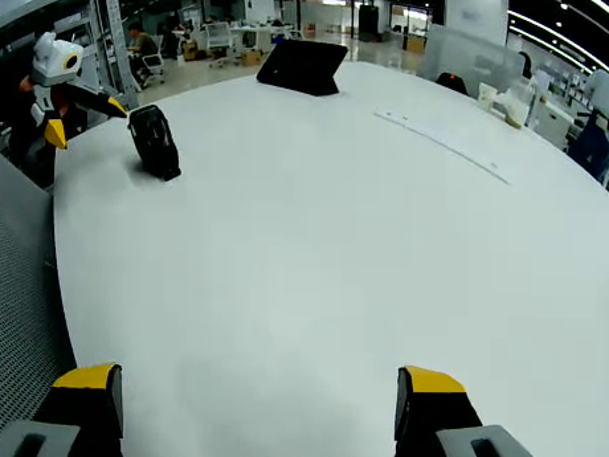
Check whether the tape measure at 154,141 lies at a greater depth than the surface at 192,151. Reply YES or NO. Answer: NO
The surface at 374,208 and the surface at 297,151: which is further from the camera? Answer: The surface at 297,151
Compared to the surface at 241,146, how much farther from the lens is the surface at 363,72? Answer: 39.4 cm
